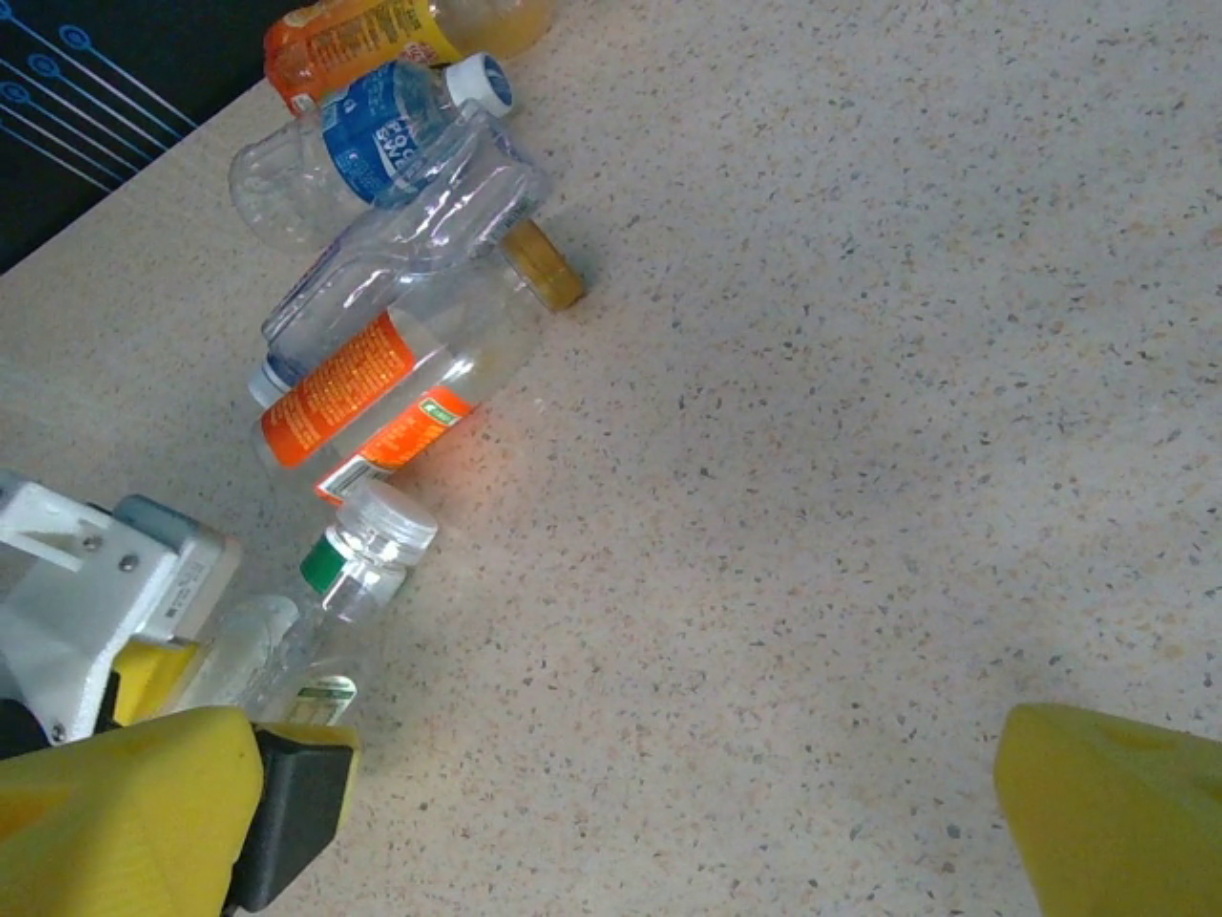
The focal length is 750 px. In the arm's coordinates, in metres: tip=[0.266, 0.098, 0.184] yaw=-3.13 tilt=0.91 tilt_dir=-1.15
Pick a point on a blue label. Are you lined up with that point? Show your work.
Blue label: pixel (375, 125)
Where the gripper would land, going straight down: (876, 739)
Gap right in the picture ≈ -0.187 m
Gap up in the picture ≈ 0.283 m
Picture right, in the arm's axes = (cos(yaw), sin(yaw)) = (cos(-3.13), sin(-3.13)) = (-1.000, -0.012)
Picture up, in the arm's axes = (-sin(yaw), cos(yaw)) = (0.012, -1.000)
Move = gap right * picture right + gap up * picture up = -0.187 * (-1.000, -0.012) + 0.283 * (0.012, -1.000) = (0.190, -0.281) m
Target = tip + move = (0.266, 0.098) + (0.190, -0.281) = (0.456, -0.183) m
Distance to move = sqrt(0.190^2 + (-0.281)^2) = 0.339 m
Lined up (within 0.02 m)? 0.339 >= 0.02, so no
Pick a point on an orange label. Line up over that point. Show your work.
Orange label: pixel (375, 362)
Where the gripper would land, going straight down: (876, 739)
Gap right in the picture ≈ -0.170 m
Gap up in the picture ≈ 0.150 m
Picture right, in the arm's axes = (cos(yaw), sin(yaw)) = (cos(-3.13), sin(-3.13)) = (-1.000, -0.012)
Picture up, in the arm's axes = (-sin(yaw), cos(yaw)) = (0.012, -1.000)
Move = gap right * picture right + gap up * picture up = -0.170 * (-1.000, -0.012) + 0.150 * (0.012, -1.000) = (0.172, -0.148) m
Target = tip + move = (0.266, 0.098) + (0.172, -0.148) = (0.438, -0.050) m
Distance to move = sqrt(0.172^2 + (-0.148)^2) = 0.227 m
Lined up already (within 0.02 m)? 0.227 >= 0.02, so no
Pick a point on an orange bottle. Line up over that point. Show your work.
Orange bottle: pixel (329, 42)
Where the gripper would land, going straight down: (876, 739)
Gap right in the picture ≈ -0.231 m
Gap up in the picture ≈ 0.362 m
Picture right, in the arm's axes = (cos(yaw), sin(yaw)) = (cos(-3.13), sin(-3.13)) = (-1.000, -0.012)
Picture up, in the arm's axes = (-sin(yaw), cos(yaw)) = (0.012, -1.000)
Move = gap right * picture right + gap up * picture up = -0.231 * (-1.000, -0.012) + 0.362 * (0.012, -1.000) = (0.235, -0.359) m
Target = tip + move = (0.266, 0.098) + (0.235, -0.359) = (0.501, -0.261) m
Distance to move = sqrt(0.235^2 + (-0.359)^2) = 0.429 m
Lined up already (within 0.02 m)? 0.429 >= 0.02, so no
